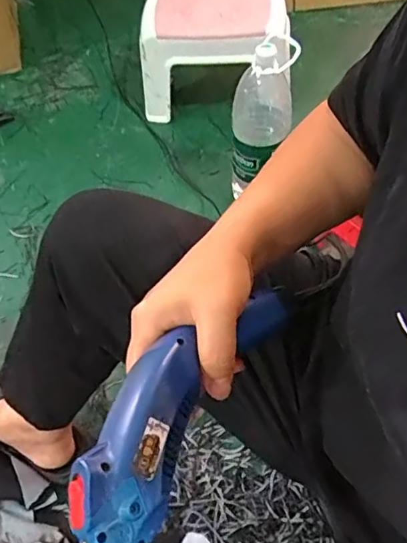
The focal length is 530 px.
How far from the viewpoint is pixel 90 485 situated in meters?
0.26

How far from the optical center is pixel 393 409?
278mm

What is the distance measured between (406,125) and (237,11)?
0.90 meters

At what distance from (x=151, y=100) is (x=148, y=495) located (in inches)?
39.15

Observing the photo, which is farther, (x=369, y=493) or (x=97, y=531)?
(x=369, y=493)

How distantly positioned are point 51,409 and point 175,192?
0.54 meters

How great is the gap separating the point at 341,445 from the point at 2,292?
777 millimetres

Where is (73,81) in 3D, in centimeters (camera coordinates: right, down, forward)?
(-31.1, -45.4, 126.1)

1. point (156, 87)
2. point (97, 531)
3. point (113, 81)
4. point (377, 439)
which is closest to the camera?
point (97, 531)

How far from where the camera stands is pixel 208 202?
39.26 inches

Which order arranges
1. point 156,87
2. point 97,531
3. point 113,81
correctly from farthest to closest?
1. point 113,81
2. point 156,87
3. point 97,531

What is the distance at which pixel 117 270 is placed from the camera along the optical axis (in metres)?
0.53

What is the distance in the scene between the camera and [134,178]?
1091 millimetres

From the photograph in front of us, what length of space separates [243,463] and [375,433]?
0.51 metres

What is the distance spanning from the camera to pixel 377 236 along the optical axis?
11.90 inches

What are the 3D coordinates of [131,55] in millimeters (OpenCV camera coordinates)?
(-180, -535, 1311)

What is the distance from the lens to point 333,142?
0.40 m

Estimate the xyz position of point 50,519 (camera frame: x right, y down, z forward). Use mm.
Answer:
(-212, 343, 727)

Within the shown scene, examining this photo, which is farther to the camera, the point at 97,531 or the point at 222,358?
the point at 222,358

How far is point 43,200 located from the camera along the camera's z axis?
1067 mm

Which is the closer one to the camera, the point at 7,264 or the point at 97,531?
the point at 97,531

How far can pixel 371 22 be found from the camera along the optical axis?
4.221 ft

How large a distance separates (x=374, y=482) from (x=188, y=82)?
1.08 m
